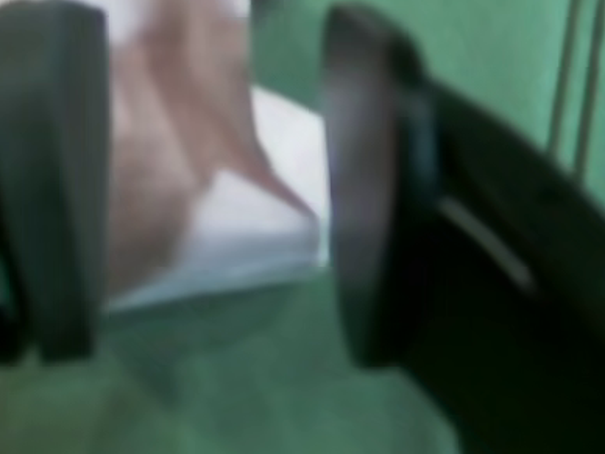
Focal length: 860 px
The distance from the camera to the spot at pixel (520,2) minus the distance to the spot at pixel (166,222) comes out to 5.0 centimeters.
The distance from the camera to the spot at pixel (139,434) minus the distance to the spot at pixel (548,351) comes out to 10.5 centimeters.
The distance from the camera to the spot at pixel (346,384) minus the distance to the spot at pixel (371,158) comes out to 8.9 centimeters.
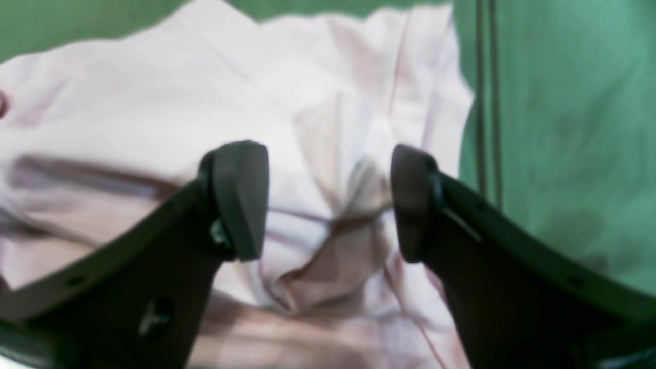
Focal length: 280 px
The distance from the camera to the spot at pixel (62,35) minus the distance to the spot at pixel (292,326) comes out to 3.1 centimeters.
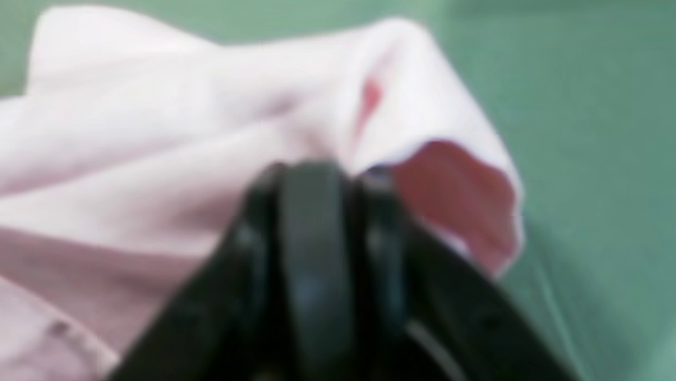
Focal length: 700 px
The distance from the camera to the spot at pixel (569,292) minus the distance to the spot at pixel (340,363) comes out to 11.9 centimeters.
